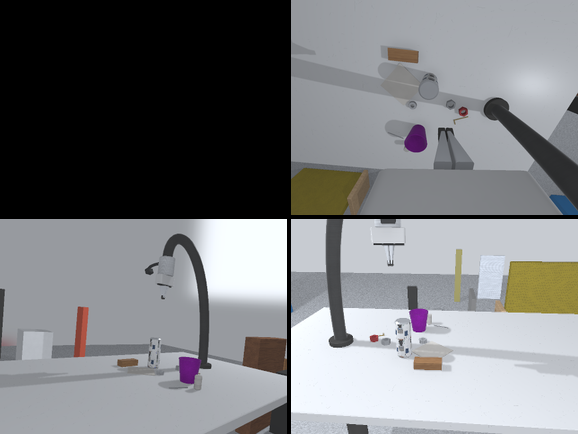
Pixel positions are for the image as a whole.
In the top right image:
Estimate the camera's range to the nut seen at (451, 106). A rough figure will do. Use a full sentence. The nut seen at (451, 106) lies at roughly 46 centimeters from the camera.
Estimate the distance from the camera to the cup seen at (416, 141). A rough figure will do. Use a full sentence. The z-distance from the camera to the cup seen at (416, 141) is 49 centimeters.
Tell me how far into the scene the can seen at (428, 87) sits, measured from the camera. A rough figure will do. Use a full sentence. In this image, the depth of the can seen at (428, 87) is roughly 30 centimeters.
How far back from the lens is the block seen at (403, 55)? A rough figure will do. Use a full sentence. The estimated depth of the block seen at (403, 55) from the camera is 37 centimeters.
